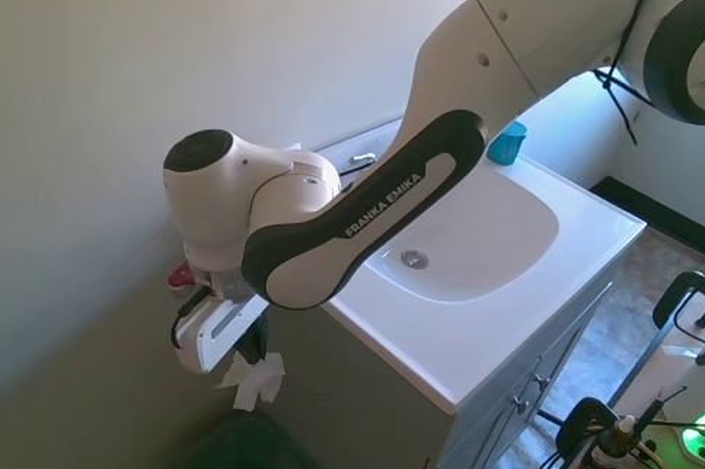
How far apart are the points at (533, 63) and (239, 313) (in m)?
0.429
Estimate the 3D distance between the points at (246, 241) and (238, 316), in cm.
12.1
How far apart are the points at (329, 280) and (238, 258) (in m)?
0.138
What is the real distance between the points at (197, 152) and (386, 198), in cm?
19.8
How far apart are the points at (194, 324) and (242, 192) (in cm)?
16.3
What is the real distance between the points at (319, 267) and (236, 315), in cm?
21.4
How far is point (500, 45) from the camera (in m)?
0.465
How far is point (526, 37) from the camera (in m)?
0.463
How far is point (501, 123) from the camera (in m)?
0.502
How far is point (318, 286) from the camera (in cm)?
52.8
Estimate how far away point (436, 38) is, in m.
0.497
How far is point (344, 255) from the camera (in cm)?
51.9
